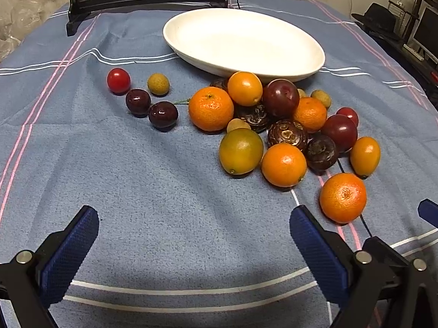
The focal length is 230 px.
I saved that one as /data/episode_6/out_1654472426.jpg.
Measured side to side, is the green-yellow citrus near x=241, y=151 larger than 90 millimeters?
No.
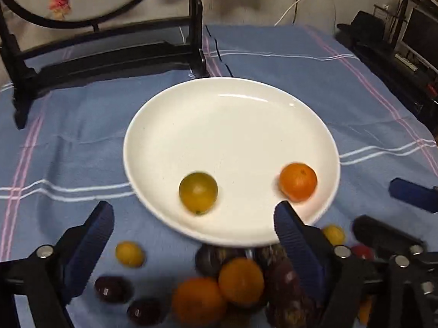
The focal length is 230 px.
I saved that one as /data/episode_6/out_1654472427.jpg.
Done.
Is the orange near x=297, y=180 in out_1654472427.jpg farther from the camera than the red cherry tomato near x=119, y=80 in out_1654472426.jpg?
No.
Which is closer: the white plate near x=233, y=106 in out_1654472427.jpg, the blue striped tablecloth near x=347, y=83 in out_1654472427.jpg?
The white plate.
